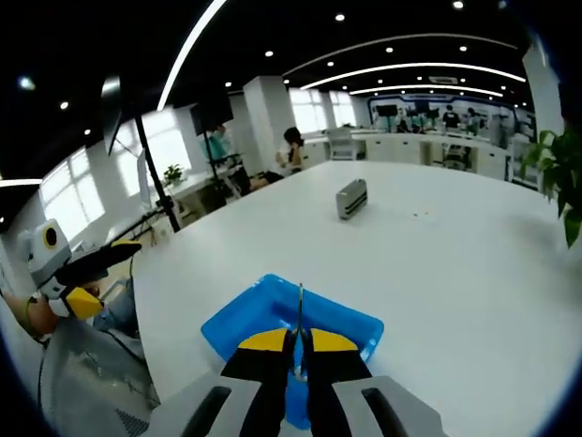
How far is the spot at [350, 185] from me, looking through this camera, in centimetres? Number only.

47.5

How far is the container at pixel [267, 317] from me, looking through this camera, in centimetres? Number only.

24.6

How far is the spot at [331, 203] from me, looking through this camera, in centimetres? Number only.

56.3

